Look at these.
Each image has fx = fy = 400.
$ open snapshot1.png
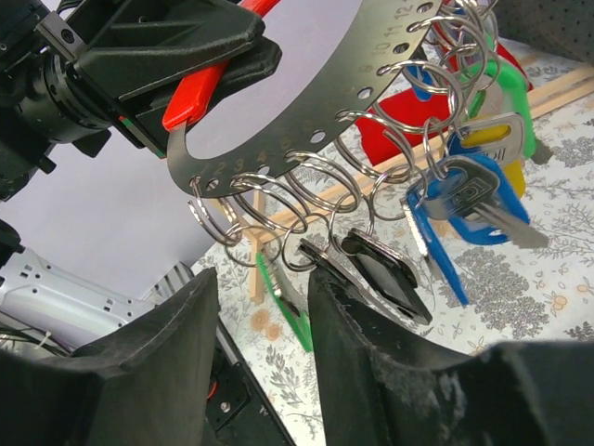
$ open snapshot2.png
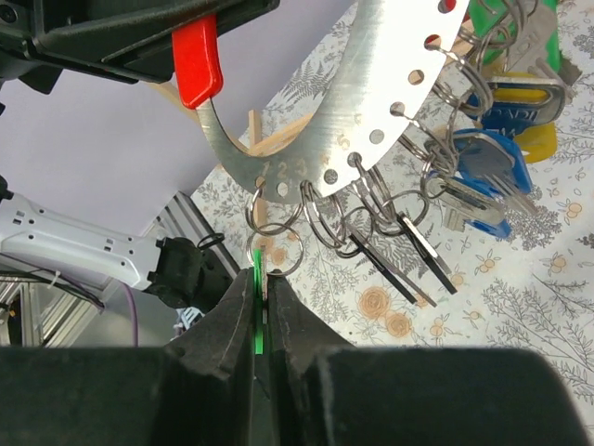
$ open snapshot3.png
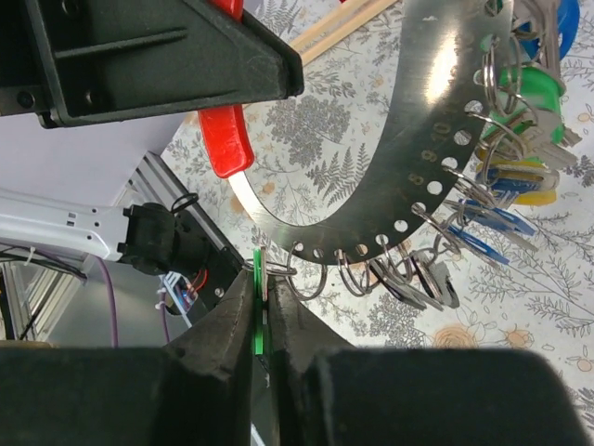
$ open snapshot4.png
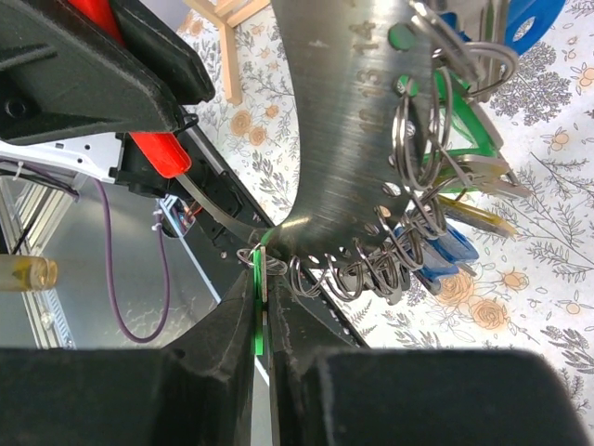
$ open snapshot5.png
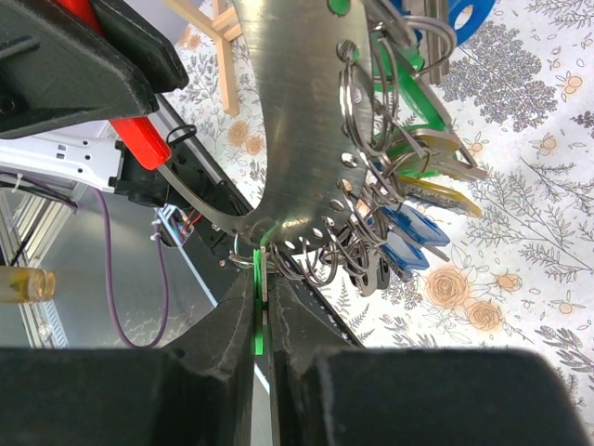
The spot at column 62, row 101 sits 119 millimetres from the camera.
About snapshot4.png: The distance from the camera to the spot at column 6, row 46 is 107 millimetres.
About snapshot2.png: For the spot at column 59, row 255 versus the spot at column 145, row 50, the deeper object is the spot at column 59, row 255.
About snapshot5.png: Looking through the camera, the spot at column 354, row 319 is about 460 millimetres away.
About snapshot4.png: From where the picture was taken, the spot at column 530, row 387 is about 33 millimetres away.
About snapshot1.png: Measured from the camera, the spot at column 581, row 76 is 572 millimetres away.
